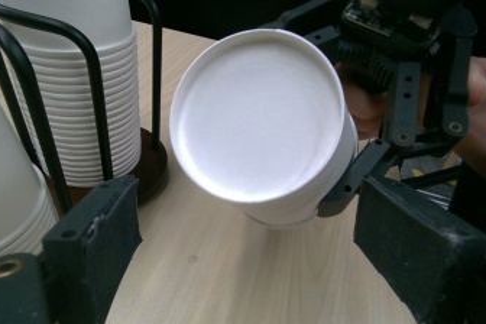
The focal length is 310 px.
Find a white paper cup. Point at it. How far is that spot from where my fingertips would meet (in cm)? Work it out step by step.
Where the fingertips would meet: at (246, 192), depth: about 11.2 cm
White paper cup: at (262, 132), depth: about 9.4 cm
Ahead = object depth - fingertip depth = 9.4 - 11.2 = -1.8 cm
Right of the fingertips: about 0.3 cm
Down from the fingertips: about -1.9 cm
Straight-line distance = sqrt(ahead^2 + right^2 + down^2) = sqrt((-1.8)^2 + 0.3^2 + (-1.9)^2) = 2.6 cm
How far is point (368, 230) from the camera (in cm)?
9.1
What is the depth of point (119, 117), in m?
0.204
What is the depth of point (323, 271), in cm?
21.2
